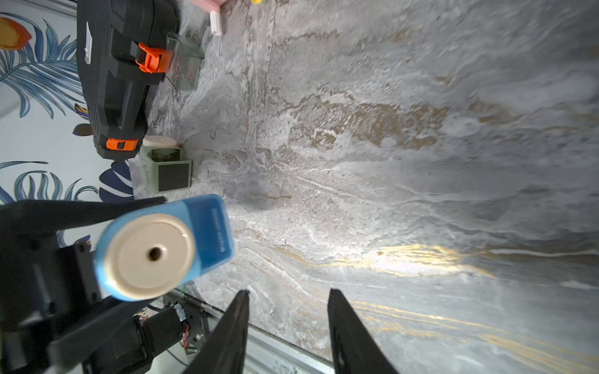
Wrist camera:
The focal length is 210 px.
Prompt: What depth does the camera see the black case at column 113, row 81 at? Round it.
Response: Around 36 cm.

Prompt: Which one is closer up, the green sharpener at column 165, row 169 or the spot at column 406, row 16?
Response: Looks like the spot at column 406, row 16.

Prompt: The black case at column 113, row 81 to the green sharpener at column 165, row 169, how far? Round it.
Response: ~19 cm

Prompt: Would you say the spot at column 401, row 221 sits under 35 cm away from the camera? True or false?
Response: true

